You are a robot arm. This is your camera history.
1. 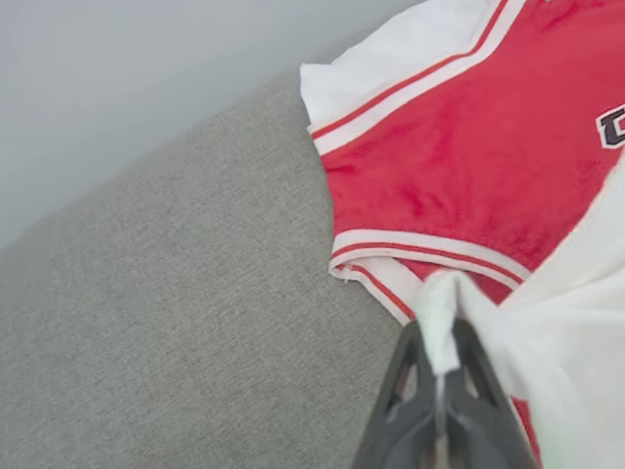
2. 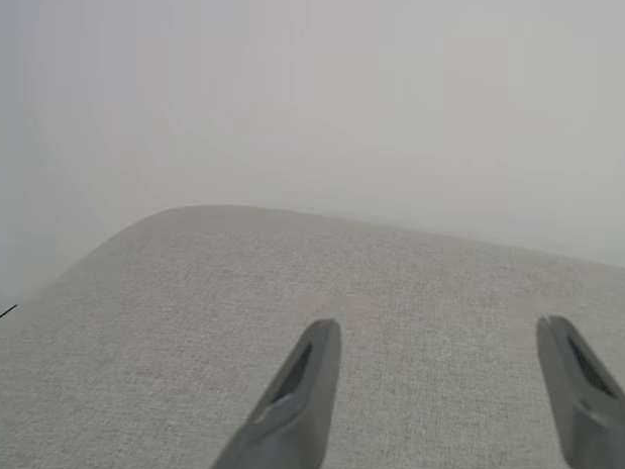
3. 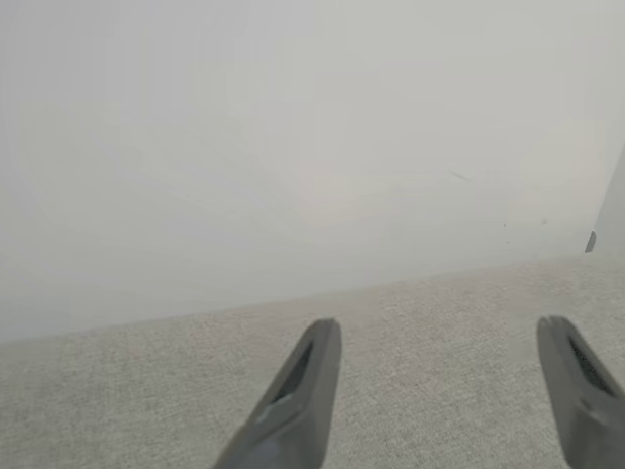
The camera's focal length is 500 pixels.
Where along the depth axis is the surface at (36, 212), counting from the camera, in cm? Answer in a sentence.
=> It's about 37.5 cm away.
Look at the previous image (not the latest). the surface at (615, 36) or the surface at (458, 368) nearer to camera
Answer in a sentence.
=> The surface at (458, 368) is nearer.
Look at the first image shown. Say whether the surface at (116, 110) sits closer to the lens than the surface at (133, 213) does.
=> No.
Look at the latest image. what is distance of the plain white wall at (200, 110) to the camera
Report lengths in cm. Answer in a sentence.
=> It's 38.5 cm away.
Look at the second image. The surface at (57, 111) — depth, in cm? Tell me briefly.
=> About 67.2 cm.
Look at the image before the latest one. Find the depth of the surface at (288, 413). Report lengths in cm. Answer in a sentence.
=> That's 7.8 cm.
